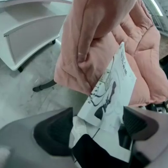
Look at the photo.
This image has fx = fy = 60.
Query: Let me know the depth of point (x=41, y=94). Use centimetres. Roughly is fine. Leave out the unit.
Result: 41
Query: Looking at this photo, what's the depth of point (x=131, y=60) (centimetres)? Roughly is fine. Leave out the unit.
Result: 34
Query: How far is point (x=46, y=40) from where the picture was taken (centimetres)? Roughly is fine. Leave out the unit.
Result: 41
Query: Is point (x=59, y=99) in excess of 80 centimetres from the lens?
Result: no
